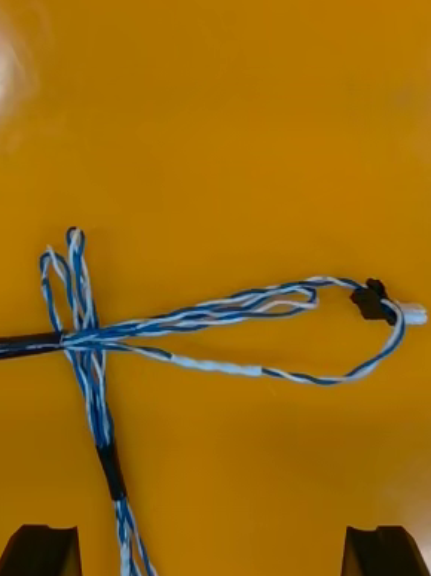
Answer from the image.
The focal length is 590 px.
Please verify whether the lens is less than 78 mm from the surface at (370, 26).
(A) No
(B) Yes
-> (A)
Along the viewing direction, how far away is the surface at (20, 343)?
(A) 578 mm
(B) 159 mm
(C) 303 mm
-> (B)
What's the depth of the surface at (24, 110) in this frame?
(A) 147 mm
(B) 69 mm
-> (A)
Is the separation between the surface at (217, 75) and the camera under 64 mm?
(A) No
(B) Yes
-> (A)
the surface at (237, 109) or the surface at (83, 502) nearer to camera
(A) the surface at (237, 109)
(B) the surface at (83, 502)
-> (A)
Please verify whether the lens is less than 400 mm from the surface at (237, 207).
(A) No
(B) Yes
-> (B)
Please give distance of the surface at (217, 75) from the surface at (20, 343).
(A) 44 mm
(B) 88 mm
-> (B)
